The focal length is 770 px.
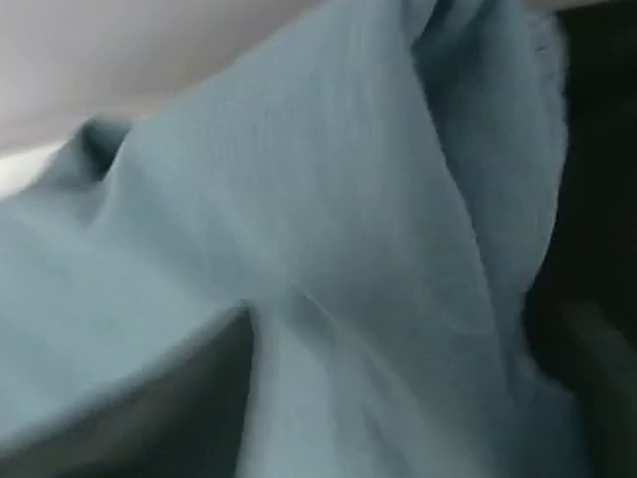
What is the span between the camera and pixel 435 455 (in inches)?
5.79

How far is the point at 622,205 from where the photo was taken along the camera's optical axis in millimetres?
261

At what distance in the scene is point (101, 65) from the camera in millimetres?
310

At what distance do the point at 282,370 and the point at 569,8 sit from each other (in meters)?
0.187

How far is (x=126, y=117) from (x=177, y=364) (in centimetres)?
24.8

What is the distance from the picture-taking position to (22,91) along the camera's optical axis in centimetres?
32.3

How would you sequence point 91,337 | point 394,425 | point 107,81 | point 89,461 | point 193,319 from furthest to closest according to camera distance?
point 107,81 > point 91,337 > point 193,319 > point 394,425 > point 89,461

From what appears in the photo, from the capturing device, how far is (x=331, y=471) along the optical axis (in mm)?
164

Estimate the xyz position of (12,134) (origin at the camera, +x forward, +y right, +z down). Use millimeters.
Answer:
(359, -134, -46)

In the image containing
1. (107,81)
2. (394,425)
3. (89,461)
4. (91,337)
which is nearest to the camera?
(89,461)

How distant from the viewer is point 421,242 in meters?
0.149

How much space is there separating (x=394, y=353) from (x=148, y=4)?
0.170 m

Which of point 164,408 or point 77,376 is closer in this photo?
point 164,408

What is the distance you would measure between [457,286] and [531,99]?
0.041 m

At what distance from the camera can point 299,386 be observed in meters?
0.170

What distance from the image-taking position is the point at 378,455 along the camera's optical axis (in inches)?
6.09

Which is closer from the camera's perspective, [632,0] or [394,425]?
[394,425]

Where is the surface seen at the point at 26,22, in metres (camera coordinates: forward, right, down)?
(0.269, -0.097, -0.073)

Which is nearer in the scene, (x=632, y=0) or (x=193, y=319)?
(x=193, y=319)

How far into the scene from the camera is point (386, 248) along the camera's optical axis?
0.502 ft

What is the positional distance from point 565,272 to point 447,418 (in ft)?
0.436

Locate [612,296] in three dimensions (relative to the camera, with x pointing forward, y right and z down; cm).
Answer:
(25.6, 10.2, 2.0)

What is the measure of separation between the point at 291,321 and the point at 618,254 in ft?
0.464
